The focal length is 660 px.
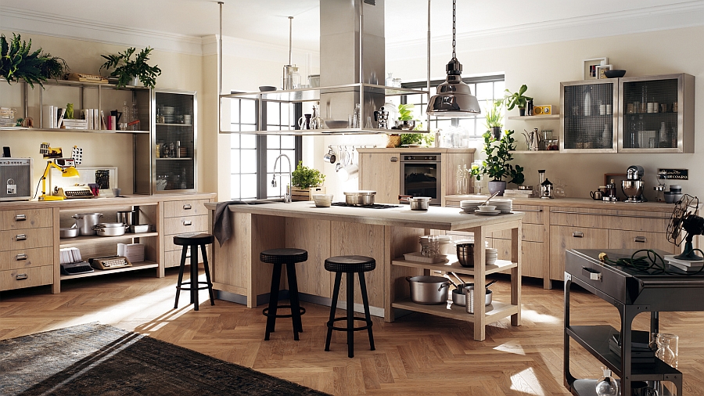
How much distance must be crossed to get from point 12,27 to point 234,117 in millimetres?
2654

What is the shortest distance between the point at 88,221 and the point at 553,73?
5099mm

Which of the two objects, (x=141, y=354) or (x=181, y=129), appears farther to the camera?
(x=181, y=129)

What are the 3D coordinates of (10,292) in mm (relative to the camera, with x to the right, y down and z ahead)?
(-3241, 895, 6238)

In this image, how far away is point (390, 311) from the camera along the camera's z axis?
5078mm

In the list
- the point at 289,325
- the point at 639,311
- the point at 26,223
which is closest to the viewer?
the point at 639,311

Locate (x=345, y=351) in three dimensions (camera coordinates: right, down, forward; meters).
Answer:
(-0.04, 1.02, 4.38)

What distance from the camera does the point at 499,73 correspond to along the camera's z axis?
7.38 metres

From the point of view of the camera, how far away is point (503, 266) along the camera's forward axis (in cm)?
483

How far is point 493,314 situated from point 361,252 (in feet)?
3.81

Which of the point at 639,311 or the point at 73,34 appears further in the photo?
the point at 73,34

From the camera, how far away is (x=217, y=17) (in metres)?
6.66

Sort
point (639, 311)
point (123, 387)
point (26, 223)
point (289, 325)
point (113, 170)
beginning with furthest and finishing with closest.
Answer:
1. point (113, 170)
2. point (26, 223)
3. point (289, 325)
4. point (123, 387)
5. point (639, 311)

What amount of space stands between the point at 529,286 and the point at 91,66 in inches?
203

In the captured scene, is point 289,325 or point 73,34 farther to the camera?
point 73,34

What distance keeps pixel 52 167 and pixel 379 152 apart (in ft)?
11.5

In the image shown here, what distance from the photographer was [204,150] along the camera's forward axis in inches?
316

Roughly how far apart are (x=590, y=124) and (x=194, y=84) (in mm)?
4558

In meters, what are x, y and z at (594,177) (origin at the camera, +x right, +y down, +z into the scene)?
(2.48, -0.21, 6.70)

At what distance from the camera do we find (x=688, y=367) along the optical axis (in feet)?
13.3

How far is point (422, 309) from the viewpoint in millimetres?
4852

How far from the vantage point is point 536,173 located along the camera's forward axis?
7152 mm

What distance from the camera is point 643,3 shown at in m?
6.06
